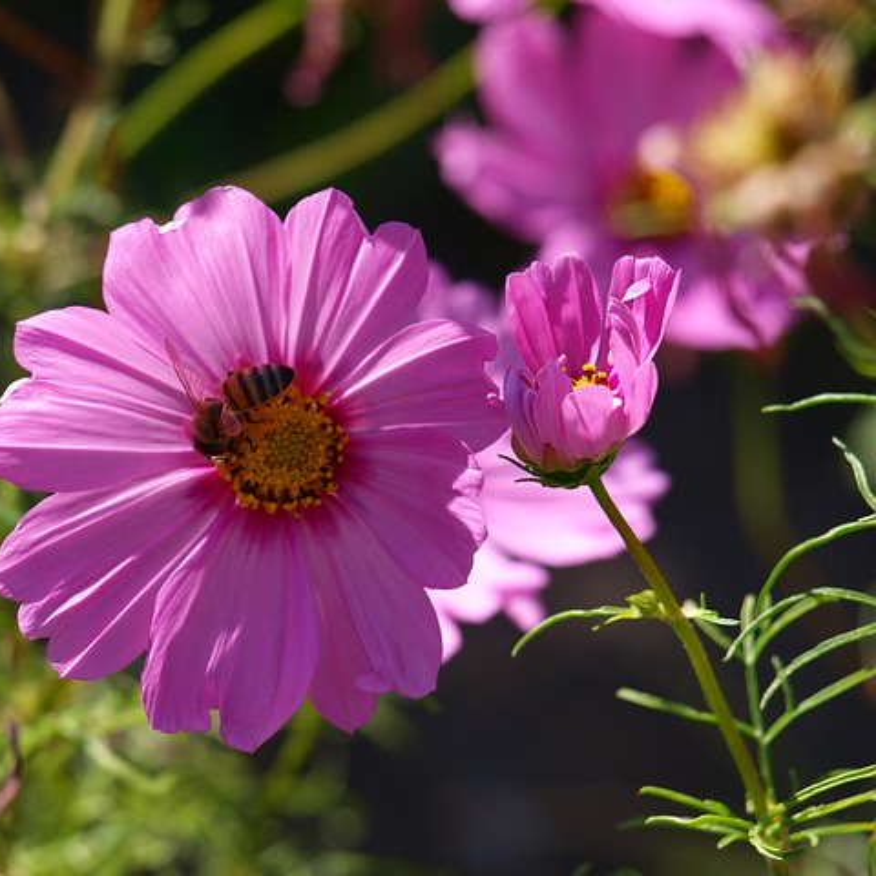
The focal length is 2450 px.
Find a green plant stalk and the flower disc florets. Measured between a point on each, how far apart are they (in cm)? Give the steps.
Green plant stalk: at (692, 654), depth: about 25.9 cm
Flower disc florets: at (285, 455), depth: about 30.2 cm
Offset in the image plane: about 4.8 cm
Depth offset = 30.2 - 25.9 = 4.3 cm
Straight-line distance = sqrt(offset in the image plane^2 + depth offset^2) = sqrt(4.8^2 + 4.3^2) = 6.4 cm
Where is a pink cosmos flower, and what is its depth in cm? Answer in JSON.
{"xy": [269, 473], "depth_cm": 29.8}
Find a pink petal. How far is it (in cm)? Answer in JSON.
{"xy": [234, 634], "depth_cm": 28.2}
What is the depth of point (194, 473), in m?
0.297
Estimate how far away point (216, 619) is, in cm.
28.3
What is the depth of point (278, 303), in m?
0.285
